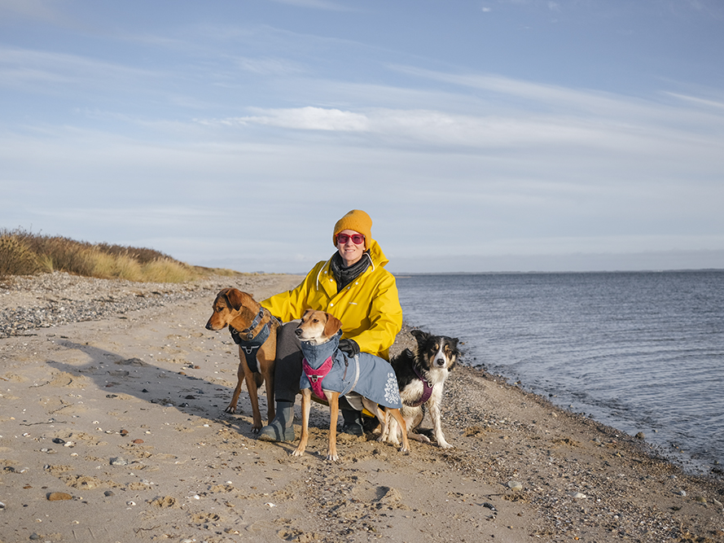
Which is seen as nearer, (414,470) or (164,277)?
(414,470)

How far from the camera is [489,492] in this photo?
4305 millimetres

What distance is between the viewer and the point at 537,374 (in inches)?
441

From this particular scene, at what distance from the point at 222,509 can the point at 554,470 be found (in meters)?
3.13

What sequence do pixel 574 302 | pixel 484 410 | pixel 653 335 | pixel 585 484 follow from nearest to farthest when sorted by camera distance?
pixel 585 484 < pixel 484 410 < pixel 653 335 < pixel 574 302

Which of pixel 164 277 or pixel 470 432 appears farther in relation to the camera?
pixel 164 277

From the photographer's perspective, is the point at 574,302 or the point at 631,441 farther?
the point at 574,302

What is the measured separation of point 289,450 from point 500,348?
11.2 meters

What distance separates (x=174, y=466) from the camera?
13.2 ft

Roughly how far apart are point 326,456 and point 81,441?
1.92 meters

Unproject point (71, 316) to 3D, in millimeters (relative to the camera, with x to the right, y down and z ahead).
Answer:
(-5658, 875, 10704)

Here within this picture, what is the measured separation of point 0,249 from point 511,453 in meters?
15.1

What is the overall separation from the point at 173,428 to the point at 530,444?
12.0 ft

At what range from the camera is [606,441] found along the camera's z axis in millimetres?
6484

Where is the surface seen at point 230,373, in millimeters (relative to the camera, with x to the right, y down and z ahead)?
(-1880, 1461, 7902)

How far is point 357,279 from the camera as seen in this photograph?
16.6 ft

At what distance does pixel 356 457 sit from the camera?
4714 mm

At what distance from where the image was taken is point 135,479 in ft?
12.2

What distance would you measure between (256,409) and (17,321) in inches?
268

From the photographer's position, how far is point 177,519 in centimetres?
321

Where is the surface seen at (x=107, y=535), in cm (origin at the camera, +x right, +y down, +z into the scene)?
(-137, 142, 297)

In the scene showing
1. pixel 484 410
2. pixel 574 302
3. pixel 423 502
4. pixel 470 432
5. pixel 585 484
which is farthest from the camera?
pixel 574 302

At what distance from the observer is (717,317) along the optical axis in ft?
72.7
